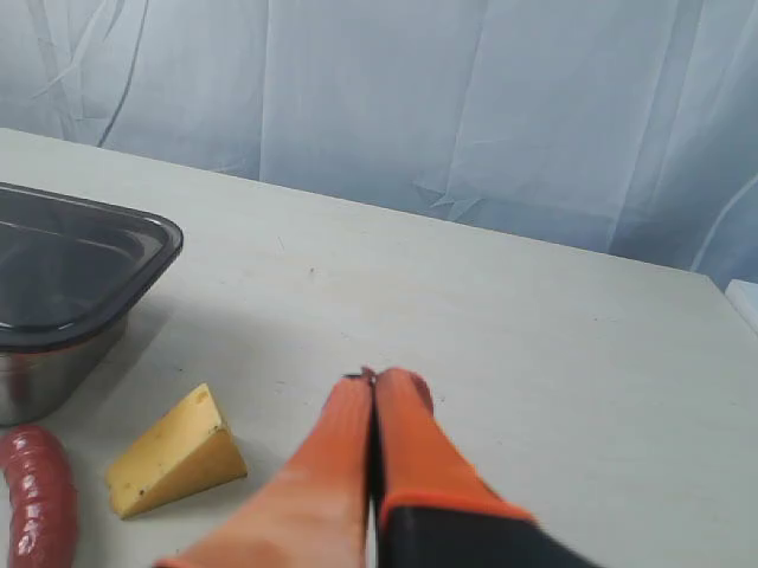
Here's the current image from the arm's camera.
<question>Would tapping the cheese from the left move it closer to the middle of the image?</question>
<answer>Yes</answer>
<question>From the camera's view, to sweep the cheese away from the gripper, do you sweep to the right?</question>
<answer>No</answer>
